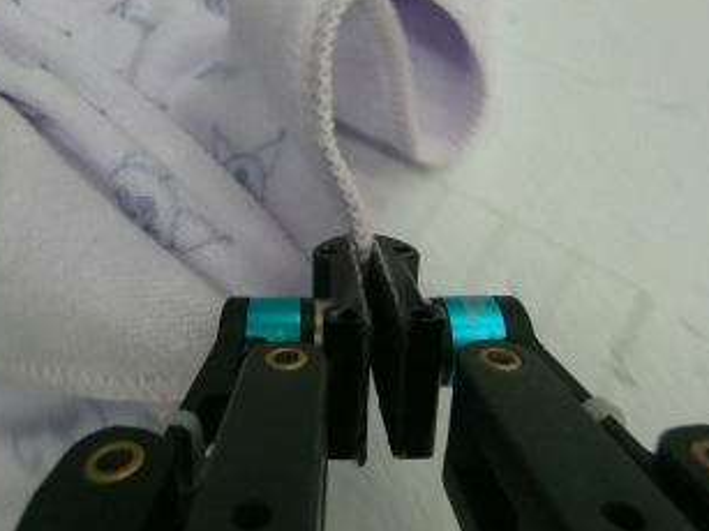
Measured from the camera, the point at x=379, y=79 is 4 in away.
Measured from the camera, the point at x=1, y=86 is 5 in away.
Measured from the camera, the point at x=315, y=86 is 4 in away.
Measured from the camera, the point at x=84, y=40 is 6 in away.
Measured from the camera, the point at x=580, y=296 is 5 in away.
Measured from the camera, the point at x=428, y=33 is 6 in away.
